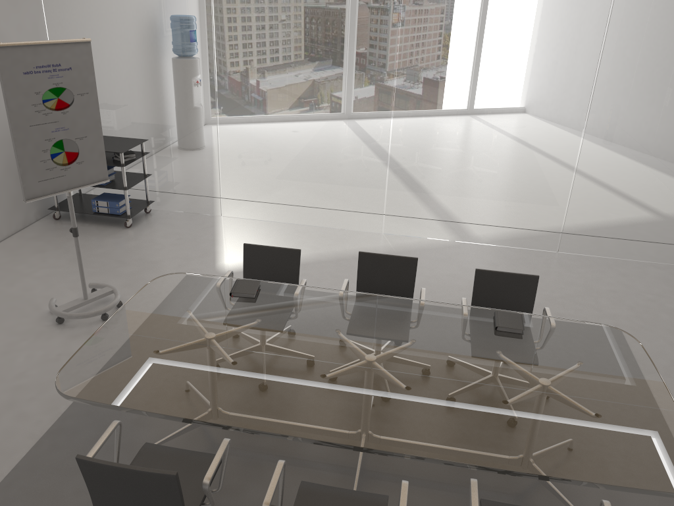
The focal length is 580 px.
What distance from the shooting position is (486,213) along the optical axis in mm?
6204

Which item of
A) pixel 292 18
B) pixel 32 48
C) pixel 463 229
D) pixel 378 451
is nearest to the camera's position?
pixel 378 451

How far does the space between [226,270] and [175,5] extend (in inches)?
108

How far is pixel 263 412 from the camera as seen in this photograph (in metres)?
2.69

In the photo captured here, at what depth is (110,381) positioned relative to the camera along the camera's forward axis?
112 inches

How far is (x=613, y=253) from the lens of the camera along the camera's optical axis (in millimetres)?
6138

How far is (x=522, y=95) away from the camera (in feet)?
18.5

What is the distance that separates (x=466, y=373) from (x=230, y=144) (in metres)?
4.24

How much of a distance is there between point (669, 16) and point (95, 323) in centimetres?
556

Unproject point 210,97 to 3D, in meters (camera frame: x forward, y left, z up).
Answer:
(6.21, 1.35, 1.65)

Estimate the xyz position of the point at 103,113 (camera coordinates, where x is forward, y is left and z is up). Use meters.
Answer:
(6.51, 2.61, 1.55)

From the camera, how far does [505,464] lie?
8.08ft

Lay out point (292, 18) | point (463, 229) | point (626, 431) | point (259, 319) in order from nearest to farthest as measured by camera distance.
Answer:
1. point (626, 431)
2. point (259, 319)
3. point (292, 18)
4. point (463, 229)

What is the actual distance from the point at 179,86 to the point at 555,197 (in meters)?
4.12

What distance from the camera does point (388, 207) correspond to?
251 inches

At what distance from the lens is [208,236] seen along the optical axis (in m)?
6.25

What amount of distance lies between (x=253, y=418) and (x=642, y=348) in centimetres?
222

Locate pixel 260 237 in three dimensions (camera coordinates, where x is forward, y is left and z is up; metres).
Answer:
(6.28, 0.82, 0.17)

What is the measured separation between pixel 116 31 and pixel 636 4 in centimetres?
505

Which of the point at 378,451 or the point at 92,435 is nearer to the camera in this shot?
the point at 378,451

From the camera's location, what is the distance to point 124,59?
621 centimetres

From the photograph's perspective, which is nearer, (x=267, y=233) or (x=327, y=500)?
(x=327, y=500)
